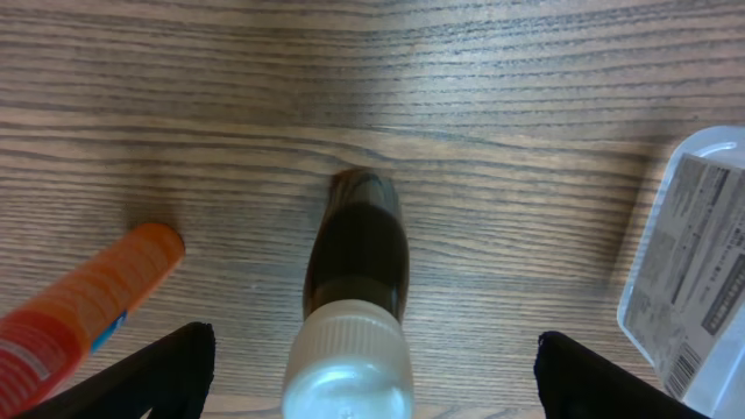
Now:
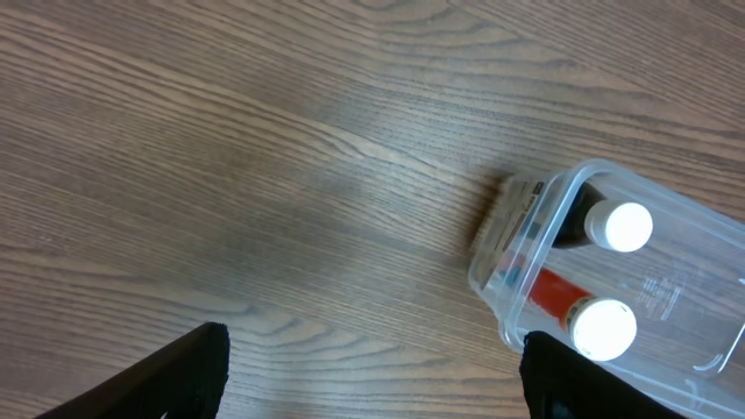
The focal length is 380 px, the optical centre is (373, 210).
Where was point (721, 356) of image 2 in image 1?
out of view
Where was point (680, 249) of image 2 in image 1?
out of view
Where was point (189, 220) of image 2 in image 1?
[165, 316]
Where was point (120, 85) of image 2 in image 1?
out of view
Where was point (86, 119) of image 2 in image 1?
out of view
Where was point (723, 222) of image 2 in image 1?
out of view
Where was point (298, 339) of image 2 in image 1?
out of view
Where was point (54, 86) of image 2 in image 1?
out of view
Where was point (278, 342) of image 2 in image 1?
out of view
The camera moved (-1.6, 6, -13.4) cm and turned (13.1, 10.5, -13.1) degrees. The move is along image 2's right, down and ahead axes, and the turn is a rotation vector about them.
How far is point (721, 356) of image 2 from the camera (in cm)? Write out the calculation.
Same point in image 1: out of view, so can't triangulate
Depth by eye ≈ 38.0 cm
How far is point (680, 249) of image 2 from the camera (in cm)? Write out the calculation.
Same point in image 1: out of view, so can't triangulate
Depth by eye ≈ 35.6 cm
